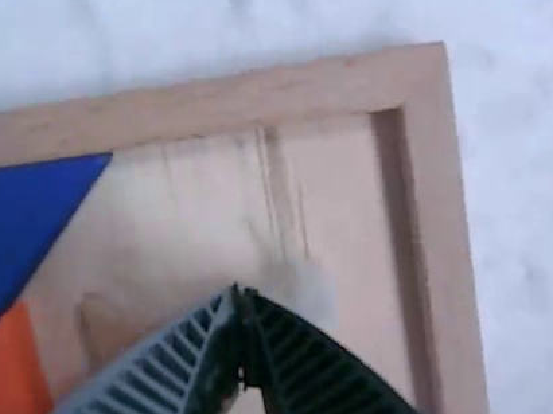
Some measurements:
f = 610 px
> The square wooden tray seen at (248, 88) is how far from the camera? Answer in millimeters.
That's 111 millimeters.
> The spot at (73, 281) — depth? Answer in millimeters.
Looks like 117 millimeters.
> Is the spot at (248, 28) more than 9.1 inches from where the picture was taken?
No
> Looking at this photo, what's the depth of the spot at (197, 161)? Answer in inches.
Looks like 4.5 inches.
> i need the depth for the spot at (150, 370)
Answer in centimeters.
Somewhere near 10.2 centimeters.
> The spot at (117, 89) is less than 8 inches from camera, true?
Yes
